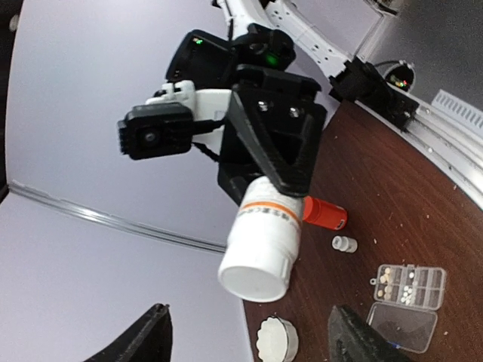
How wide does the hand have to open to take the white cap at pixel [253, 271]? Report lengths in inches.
1.1 in
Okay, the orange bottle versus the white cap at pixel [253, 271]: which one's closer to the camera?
the white cap
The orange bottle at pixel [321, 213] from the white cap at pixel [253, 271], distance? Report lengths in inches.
16.7 in
